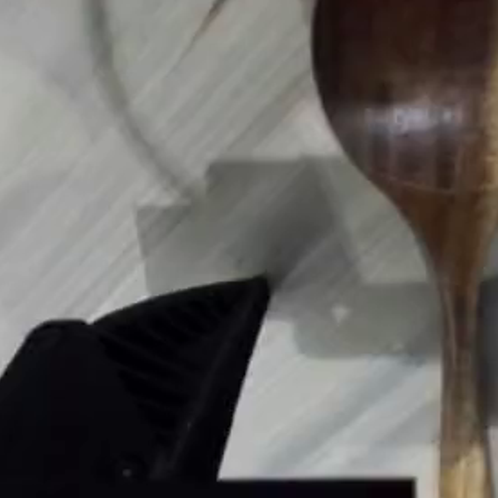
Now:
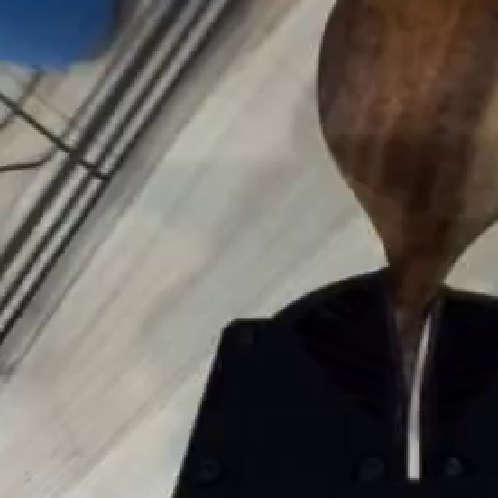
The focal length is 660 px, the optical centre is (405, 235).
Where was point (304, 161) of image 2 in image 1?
[118, 98]
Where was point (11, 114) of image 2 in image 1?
out of view
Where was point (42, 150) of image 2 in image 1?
out of view
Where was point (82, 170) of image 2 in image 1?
out of view
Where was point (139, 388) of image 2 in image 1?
out of view
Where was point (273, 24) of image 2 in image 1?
out of view
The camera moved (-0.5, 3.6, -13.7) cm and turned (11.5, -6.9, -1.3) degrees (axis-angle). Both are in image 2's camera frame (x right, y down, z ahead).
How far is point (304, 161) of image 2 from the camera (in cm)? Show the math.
In image 1: (118, 98)
Lens distortion: small
Without the rotation = (118, 98) rotated by (-11.5, 6.9, 1.3) degrees = (215, 230)
Disparity in x = 215 - 304 = -89 px
Pixels from centre = 215 - 405 = -190 px
Depth = (focal length * move right - pixels from centre * move ahead) / disparity = (660 * (-0.5) - (-190) * (-13.7)) / (-89) = (-330 - 2603) / (-89) = -2933 / (-89) = 33.0 cm
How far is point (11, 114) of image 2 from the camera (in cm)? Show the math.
In image 1: out of view, so can't triangulate
Estimated depth ~ 34.0 cm
